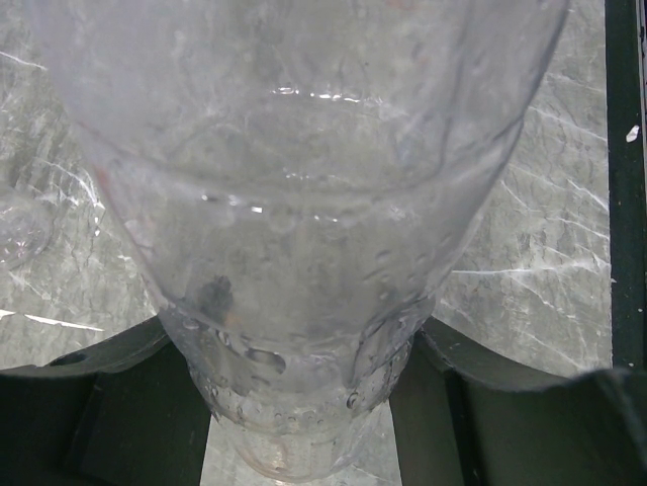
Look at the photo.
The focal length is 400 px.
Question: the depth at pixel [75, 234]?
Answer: It's about 11.7 in away.

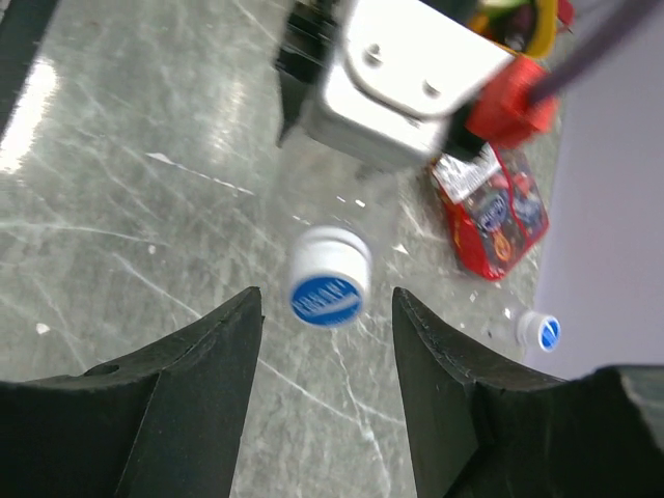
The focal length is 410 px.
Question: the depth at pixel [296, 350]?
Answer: It's about 17.7 in away.

